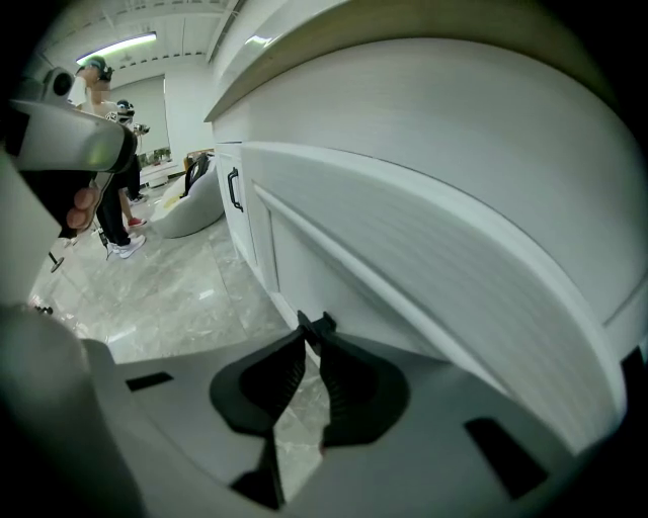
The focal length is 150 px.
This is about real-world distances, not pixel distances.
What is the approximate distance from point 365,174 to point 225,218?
1.575 meters

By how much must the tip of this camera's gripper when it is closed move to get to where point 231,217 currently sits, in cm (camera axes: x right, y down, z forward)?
(-37.0, -23.6, 49.0)

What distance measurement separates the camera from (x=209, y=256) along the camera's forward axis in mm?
938

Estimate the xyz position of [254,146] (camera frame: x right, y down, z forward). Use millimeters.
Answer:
(-107, -189, 210)

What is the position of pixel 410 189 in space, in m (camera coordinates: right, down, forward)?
(0.054, -0.041, 0.077)

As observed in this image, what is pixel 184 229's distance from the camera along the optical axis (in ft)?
3.351

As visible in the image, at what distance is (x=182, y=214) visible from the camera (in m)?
0.935

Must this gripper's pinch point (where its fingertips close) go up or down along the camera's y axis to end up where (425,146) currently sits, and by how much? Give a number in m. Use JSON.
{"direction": "up", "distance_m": 0.116}

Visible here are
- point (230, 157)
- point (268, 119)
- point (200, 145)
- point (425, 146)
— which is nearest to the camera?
point (425, 146)

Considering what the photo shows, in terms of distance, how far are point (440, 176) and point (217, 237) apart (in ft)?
4.500

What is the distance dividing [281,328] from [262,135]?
0.679 meters

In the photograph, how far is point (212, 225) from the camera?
122.6cm

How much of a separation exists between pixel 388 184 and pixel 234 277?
929mm

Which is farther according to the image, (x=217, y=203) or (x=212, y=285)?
(x=217, y=203)

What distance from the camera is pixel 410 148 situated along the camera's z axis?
7.0 cm

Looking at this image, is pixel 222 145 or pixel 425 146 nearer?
pixel 425 146

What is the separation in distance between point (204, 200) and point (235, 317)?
100.4 centimetres

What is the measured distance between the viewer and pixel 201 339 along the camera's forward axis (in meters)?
0.547

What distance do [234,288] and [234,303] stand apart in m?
0.092

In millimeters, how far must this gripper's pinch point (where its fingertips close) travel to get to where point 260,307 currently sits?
691

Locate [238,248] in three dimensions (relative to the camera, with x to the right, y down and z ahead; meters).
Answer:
(-0.419, -0.058, 0.746)

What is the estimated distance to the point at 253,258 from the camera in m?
0.541

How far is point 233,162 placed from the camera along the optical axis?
1.113 feet

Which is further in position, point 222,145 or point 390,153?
point 222,145

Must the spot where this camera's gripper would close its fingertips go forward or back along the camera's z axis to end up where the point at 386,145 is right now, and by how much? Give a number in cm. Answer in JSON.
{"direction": "back", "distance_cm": 2.7}

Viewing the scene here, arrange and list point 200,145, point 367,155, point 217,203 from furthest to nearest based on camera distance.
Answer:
point 200,145 → point 217,203 → point 367,155

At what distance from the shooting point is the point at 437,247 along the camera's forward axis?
7.6cm
